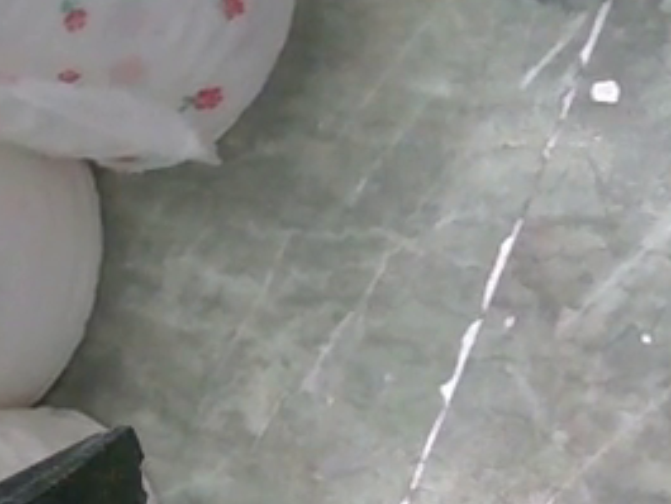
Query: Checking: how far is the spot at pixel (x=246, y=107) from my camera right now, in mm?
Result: 330 millimeters
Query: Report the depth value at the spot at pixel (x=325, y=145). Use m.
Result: 0.312 meters
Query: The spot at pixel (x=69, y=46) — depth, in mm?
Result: 277 millimeters
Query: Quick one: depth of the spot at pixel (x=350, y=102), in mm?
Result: 309 millimeters
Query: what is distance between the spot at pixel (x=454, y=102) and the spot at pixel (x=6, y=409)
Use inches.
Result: 6.7 inches
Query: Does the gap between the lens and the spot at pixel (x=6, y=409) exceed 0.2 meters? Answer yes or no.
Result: yes
